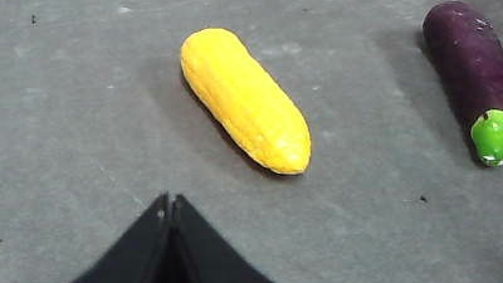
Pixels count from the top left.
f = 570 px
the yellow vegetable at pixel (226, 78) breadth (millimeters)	40
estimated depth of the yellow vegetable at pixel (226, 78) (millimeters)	337
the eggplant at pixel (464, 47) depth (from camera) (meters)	0.38
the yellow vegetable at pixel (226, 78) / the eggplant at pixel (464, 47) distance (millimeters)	166
